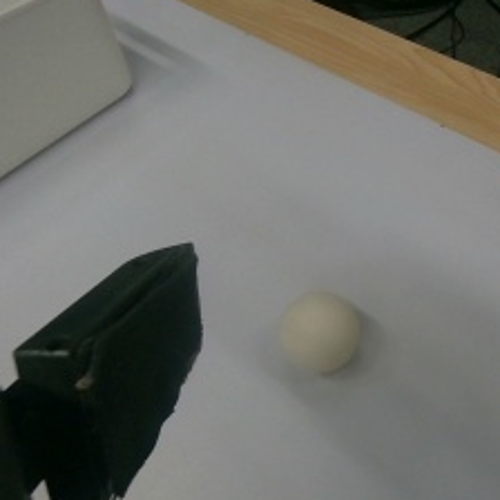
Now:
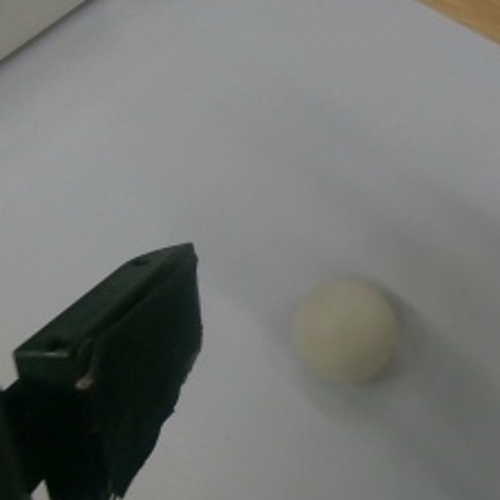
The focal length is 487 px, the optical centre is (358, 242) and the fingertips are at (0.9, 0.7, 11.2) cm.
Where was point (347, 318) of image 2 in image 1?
[319, 317]
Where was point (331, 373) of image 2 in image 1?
[308, 367]
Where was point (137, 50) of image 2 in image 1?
[153, 137]
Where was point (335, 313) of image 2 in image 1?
[310, 313]
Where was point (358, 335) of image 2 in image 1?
[328, 330]
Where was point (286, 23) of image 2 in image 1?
[273, 114]
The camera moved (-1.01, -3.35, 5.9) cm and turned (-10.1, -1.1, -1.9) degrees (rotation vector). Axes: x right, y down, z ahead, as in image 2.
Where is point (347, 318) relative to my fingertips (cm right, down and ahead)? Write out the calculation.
In image 1: (319, 317)
Lens distortion: small
With the camera's turn undone = (319, 317) rotated by (10.1, 1.1, 1.9) degrees = (328, 229)
Parallax in y = 229 - 318 = -89 px
Pixels from centre = 229 - 242 = -13 px
Depth = (focal length * move down - pixels from centre * move ahead) / parallax = (487 * (-3.35) - (-13) * 5.9) / (-89) = (-1631.45 - (-76.7)) / (-89) = -1554.75 / (-89) = 17.5 cm
Right of the camera = (x - centre x) * depth / focal length = (347 - 358) * 17.5 / 487 = -0.4 cm
Down from the camera = (y - centre y) * depth / focal length = (318 - 242) * 17.5 / 487 = 2.7 cm
Offset = (right, down, depth) - fingertips = (-0.4, 2.7, 17.5) - (0.9, 0.7, 11.2) = (-1.3, 2.0, 6.3) cm
Between the fingers? no
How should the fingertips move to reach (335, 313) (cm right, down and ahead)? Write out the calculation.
In image 1: (310, 313)
Lens distortion: small
With the camera's turn undone = (310, 313) rotated by (10.1, 1.1, 1.9) degrees = (319, 225)
Parallax in y = 225 - 313 = -88 px
Pixels from centre = 225 - 242 = -17 px
Depth = (focal length * move down - pixels from centre * move ahead) / parallax = (487 * (-3.35) - (-17) * 5.9) / (-88) = (-1631.45 - (-100.3)) / (-88) = -1531.15 / (-88) = 17.4 cm
Right of the camera = (x - centre x) * depth / focal length = (335 - 358) * 17.4 / 487 = -0.8 cm
Down from the camera = (y - centre y) * depth / focal length = (313 - 242) * 17.4 / 487 = 2.5 cm
Offset = (right, down, depth) - fingertips = (-0.8, 2.5, 17.4) - (0.9, 0.7, 11.2) = (-1.7, 1.8, 6.2) cm
Between the fingers? no
